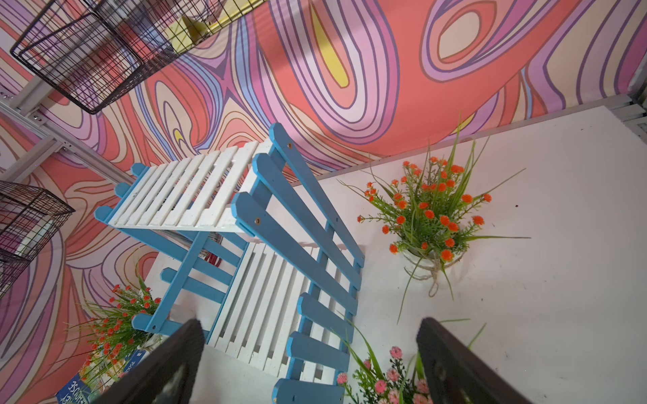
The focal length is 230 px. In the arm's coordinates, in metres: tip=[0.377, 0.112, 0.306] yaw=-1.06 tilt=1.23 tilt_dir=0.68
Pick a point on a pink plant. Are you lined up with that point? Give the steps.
Pink plant: at (396, 352)
Going straight down, the gripper lands at: (387, 377)
Offset right in the image ≈ 0.010 m
Offset up in the image ≈ 0.018 m
Image right, in the arm's axes = (cos(yaw), sin(yaw)) = (cos(-1.06), sin(-1.06)) = (0.489, -0.872)
Image up, in the arm's axes = (-sin(yaw), cos(yaw)) = (0.872, 0.489)
Move = offset right × image right + offset up × image up = 0.010 × (0.489, -0.872) + 0.018 × (0.872, 0.489) = (0.021, 0.000) m
Goal = tip + move = (0.377, 0.112) + (0.021, 0.000) = (0.398, 0.112) m
Length of the move = √(0.021² + 0.000²) = 0.021 m
Lined up (within 0.02 m)? 0.021 ≥ 0.02, so no
